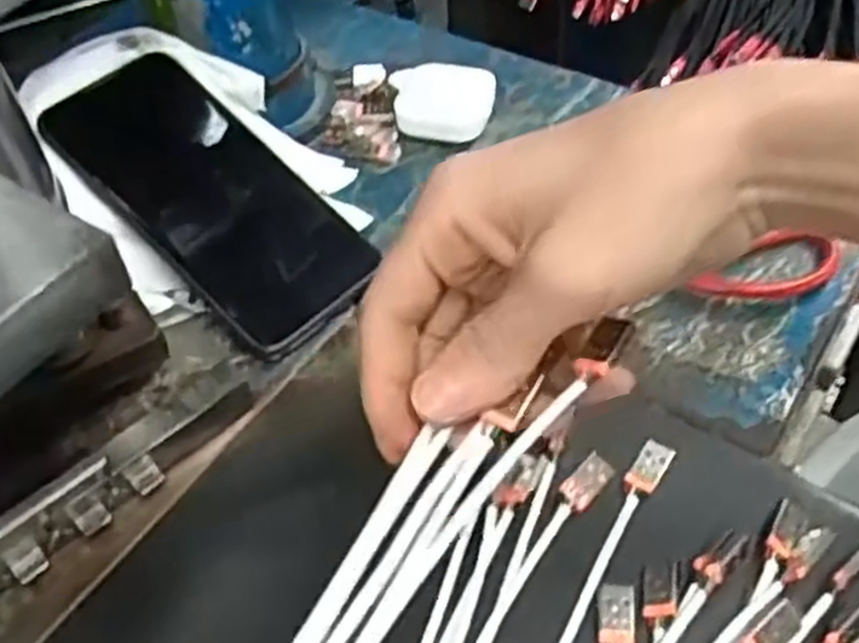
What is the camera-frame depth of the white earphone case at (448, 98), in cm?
48.7
